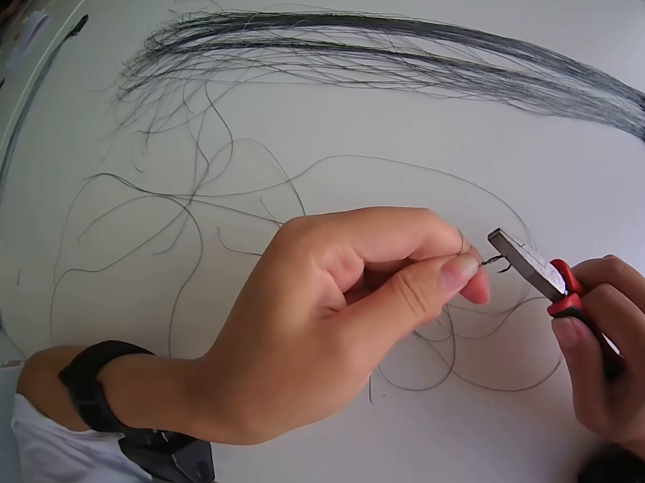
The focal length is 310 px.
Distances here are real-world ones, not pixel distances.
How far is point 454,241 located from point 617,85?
26.7 centimetres

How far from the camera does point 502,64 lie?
7.00 inches

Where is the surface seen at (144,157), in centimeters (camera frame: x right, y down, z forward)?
(-13.7, -6.1, 20.3)

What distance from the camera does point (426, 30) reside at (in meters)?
0.189

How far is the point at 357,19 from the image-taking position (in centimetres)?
19.7

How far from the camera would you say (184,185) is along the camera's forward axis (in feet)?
0.636

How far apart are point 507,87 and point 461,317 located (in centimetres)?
16.4

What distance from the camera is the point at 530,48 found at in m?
0.178

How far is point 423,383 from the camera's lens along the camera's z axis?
156 millimetres

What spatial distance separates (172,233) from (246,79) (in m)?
0.119

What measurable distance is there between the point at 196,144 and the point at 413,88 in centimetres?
15.0

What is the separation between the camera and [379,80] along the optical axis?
7.37 inches

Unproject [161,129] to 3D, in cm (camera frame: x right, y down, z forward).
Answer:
(-12.6, -8.2, 20.4)

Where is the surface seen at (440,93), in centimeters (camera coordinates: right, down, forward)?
(7.5, -9.9, 18.0)

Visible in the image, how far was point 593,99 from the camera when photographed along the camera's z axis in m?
0.163

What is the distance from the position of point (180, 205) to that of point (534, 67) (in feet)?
0.919

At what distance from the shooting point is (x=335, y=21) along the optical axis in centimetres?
20.0

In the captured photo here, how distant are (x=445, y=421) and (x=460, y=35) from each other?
273 mm
